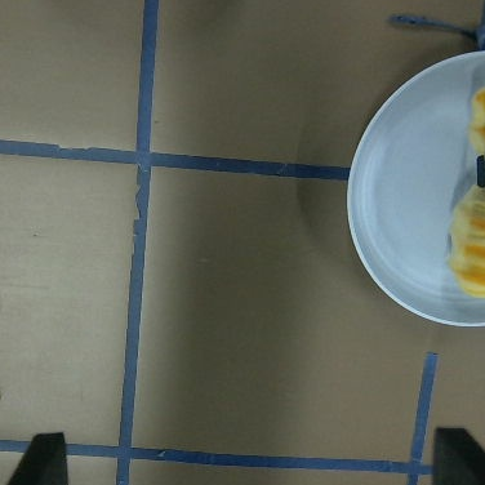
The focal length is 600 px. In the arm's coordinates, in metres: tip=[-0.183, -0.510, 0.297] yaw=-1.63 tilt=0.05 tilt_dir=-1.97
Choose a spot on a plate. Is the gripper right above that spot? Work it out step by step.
Plate: at (412, 168)
Where the gripper would land: (200, 252)
Error right in the picture ≈ 0.163 m
Error up in the picture ≈ 0.060 m
Picture right, in the arm's axes = (cos(yaw), sin(yaw)) = (cos(-1.63), sin(-1.63)) = (-0.059, -0.998)
Picture up, in the arm's axes = (-sin(yaw), cos(yaw)) = (0.998, -0.059)
Move = error right × picture right + error up × picture up = 0.163 × (-0.059, -0.998) + 0.060 × (0.998, -0.059) = (0.050, -0.166) m
Target = tip + move = (-0.183, -0.510) + (0.050, -0.166) = (-0.133, -0.676) m
Distance to move = √(0.050² + (-0.166)²) = 0.173 m
Lined up (within 0.02 m)? 0.173 ≥ 0.02, so no
